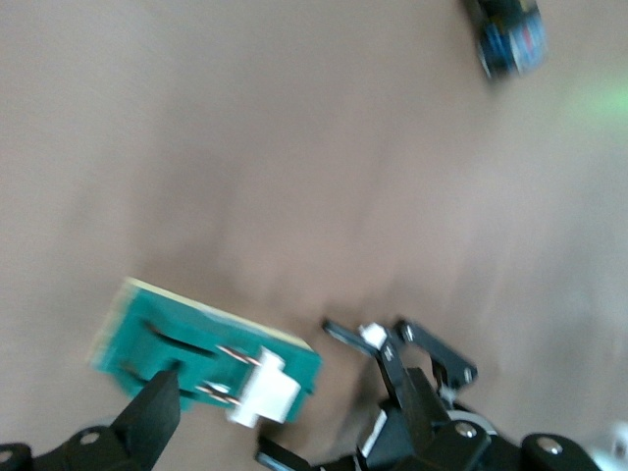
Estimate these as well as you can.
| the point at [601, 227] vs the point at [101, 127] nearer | point at [101, 127] |
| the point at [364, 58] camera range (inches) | 9.7 |
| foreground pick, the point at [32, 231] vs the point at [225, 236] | point at [32, 231] |
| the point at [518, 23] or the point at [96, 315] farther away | point at [518, 23] |
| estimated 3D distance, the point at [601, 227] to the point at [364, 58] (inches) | 13.2 |
